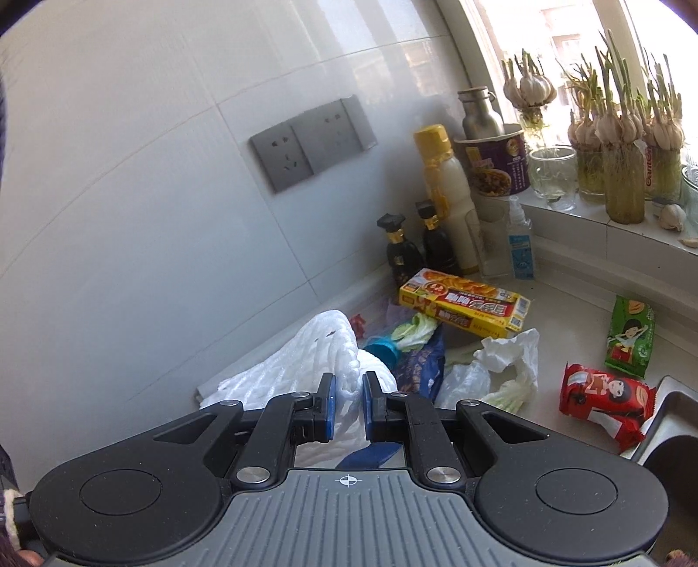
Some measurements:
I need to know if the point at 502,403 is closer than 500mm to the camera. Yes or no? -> yes
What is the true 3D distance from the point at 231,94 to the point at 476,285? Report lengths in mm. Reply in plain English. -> The point at 476,285 lies at a distance from the point at 231,94 of about 419mm.
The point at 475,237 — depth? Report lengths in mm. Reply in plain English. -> From the viewpoint of this photo, the point at 475,237 is 484mm away.
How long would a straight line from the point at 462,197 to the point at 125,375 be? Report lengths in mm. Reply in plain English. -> The vector from the point at 462,197 to the point at 125,375 has a length of 589mm.
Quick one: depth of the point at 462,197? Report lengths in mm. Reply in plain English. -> The distance from the camera to the point at 462,197 comes out to 458mm.
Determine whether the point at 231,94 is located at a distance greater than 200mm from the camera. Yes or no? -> yes
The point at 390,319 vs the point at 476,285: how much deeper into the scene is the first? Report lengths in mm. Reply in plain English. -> With the point at 476,285 set to zero depth, the point at 390,319 sits at 71mm.
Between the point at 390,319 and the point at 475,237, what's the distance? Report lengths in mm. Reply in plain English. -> Taking depth into account, the point at 390,319 and the point at 475,237 are 190mm apart.
